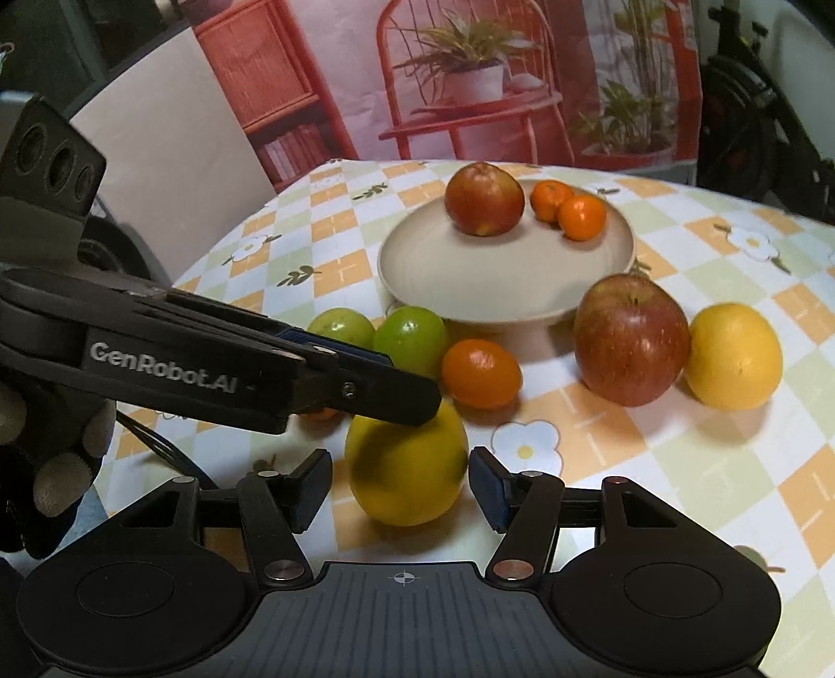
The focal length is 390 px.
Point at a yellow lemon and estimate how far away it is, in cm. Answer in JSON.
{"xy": [407, 464], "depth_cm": 12.8}
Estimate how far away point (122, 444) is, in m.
0.302
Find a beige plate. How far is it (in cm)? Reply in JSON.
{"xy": [444, 281], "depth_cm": 29.4}
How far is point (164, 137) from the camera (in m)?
0.905
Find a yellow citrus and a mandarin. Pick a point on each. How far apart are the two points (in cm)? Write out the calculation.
Yellow citrus: at (732, 355), depth ≈ 13.2 cm
Mandarin: at (481, 374), depth ≈ 19.7 cm
Offset in the image plane ≈ 11.3 cm
Depth offset = 19.7 − 13.2 = 6.5 cm
Straight-line distance = √(offset in the image plane² + depth offset²) = √(11.3² + 6.5²) = 13.0 cm
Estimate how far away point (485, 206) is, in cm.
28.6
